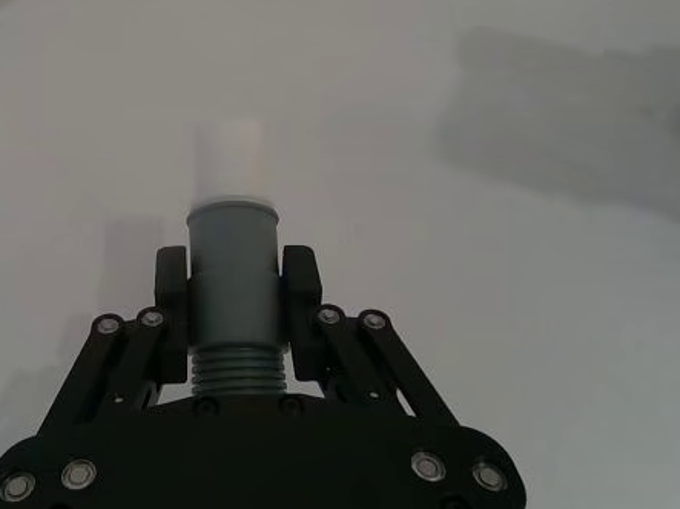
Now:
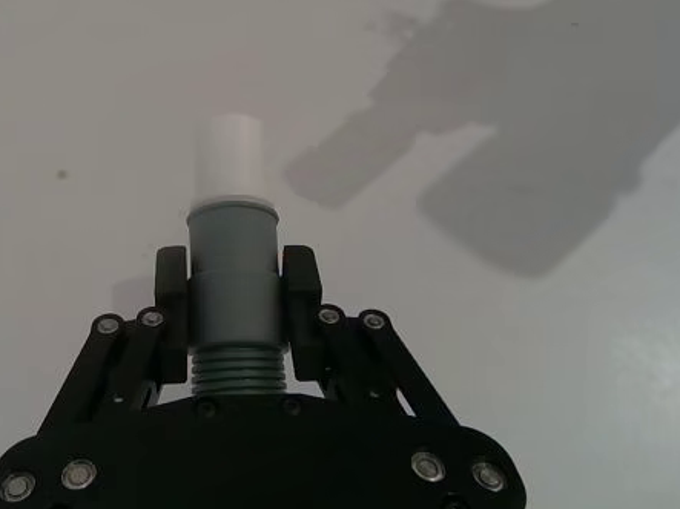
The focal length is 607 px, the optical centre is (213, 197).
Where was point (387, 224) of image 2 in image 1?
[608, 355]
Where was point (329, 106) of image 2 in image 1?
[577, 191]
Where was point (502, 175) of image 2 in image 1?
out of view
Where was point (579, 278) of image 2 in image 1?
out of view
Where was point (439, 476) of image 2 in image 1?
on the gripper
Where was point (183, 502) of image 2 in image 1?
on the gripper
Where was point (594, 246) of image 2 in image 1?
out of view
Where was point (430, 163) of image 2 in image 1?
out of view
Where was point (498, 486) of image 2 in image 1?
on the gripper
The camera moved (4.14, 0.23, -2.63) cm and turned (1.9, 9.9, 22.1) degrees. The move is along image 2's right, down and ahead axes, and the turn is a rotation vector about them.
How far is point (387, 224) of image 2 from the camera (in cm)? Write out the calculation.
In image 1: (608, 355)
Lens distortion: small
Without the rotation = (608, 355) rotated by (-1.9, -9.9, -22.1) degrees = (506, 233)
Parallax in x = 506 - 387 = 119 px
Pixels from centre = 506 - 213 = 293 px
Depth = (focal length * move right - pixels from centre * move ahead) / parallax = (607 * 4.14 - 293 * (-2.63)) / 119 = (2512.98 - (-770.59)) / 119 = 3283.57 / 119 = 27.6 cm
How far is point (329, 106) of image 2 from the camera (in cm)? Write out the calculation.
In image 1: (577, 191)
Lens distortion: small
Without the rotation = (577, 191) rotated by (-1.9, -9.9, -22.1) degrees = (426, 104)
Parallax in x = 426 - 329 = 97 px
Pixels from centre = 426 - 213 = 213 px
Depth = (focal length * move right - pixels from centre * move ahead) / parallax = (607 * 4.14 - 213 * (-2.63)) / 97 = (2512.98 - (-560.19)) / 97 = 3073.17 / 97 = 31.7 cm
